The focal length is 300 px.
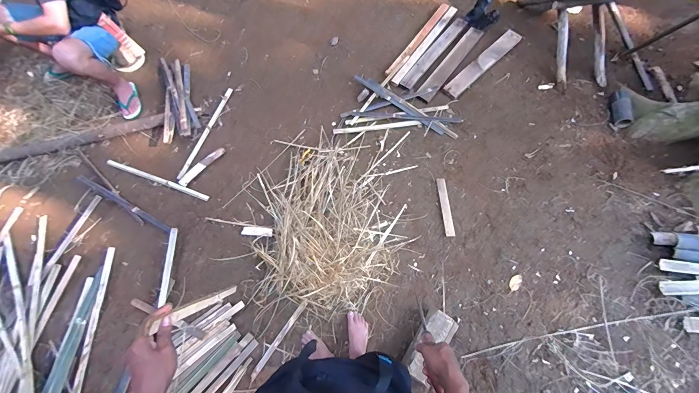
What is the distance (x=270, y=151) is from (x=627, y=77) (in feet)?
7.96

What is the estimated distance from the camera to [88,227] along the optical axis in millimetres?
1505

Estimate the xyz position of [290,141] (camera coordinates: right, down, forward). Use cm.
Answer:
(-34.1, -32.2, 172.1)

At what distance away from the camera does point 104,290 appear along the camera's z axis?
4.503 ft

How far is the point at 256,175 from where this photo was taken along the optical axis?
162.4 centimetres

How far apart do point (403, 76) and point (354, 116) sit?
1.411 ft

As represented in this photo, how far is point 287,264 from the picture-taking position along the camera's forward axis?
1391mm

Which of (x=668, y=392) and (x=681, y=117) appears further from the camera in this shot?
(x=681, y=117)

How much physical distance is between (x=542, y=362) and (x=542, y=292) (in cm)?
29.7

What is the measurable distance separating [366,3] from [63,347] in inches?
101.78

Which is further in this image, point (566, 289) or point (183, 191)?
point (183, 191)

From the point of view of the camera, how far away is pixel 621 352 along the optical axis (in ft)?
4.21

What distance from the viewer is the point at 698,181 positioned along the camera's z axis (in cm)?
160.6

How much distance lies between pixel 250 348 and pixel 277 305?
0.669ft

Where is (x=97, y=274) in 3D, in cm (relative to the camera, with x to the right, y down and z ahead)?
(-118.0, 36.3, 138.5)

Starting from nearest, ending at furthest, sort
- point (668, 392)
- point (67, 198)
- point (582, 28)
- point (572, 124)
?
1. point (668, 392)
2. point (67, 198)
3. point (572, 124)
4. point (582, 28)

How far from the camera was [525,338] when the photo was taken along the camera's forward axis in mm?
1314

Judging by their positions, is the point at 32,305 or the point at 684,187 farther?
the point at 684,187

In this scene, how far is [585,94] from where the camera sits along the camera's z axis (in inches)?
74.53

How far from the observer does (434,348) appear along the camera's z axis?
1.979ft

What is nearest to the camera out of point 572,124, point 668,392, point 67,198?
point 668,392

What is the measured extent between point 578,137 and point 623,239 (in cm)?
63.5

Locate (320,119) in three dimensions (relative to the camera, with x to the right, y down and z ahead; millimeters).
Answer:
(-169, -457, 1754)
